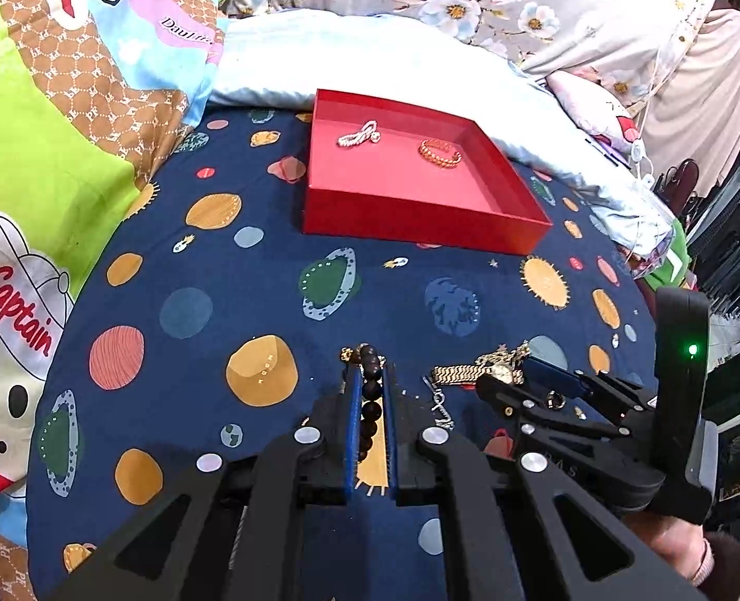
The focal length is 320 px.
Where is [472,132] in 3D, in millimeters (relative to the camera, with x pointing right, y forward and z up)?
(154, 414, 249)

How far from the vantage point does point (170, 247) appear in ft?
0.732

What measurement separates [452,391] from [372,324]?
7.5cm

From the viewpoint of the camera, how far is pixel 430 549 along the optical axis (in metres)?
0.148

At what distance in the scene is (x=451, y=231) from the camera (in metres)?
0.277

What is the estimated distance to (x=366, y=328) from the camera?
0.743 feet

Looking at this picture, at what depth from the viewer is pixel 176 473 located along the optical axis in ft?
0.457

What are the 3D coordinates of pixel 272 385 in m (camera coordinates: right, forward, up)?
(-0.060, 0.187, -0.053)

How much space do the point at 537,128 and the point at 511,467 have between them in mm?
733

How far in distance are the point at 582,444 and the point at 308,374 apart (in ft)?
0.537

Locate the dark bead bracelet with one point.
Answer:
[372,394]

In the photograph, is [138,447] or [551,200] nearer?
[138,447]

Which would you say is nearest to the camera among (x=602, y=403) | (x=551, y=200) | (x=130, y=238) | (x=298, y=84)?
(x=602, y=403)

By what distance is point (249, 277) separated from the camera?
226 mm

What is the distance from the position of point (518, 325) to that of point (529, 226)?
9.9 cm

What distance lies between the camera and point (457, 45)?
843mm

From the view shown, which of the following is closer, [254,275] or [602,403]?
[602,403]

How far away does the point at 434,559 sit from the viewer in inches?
5.69
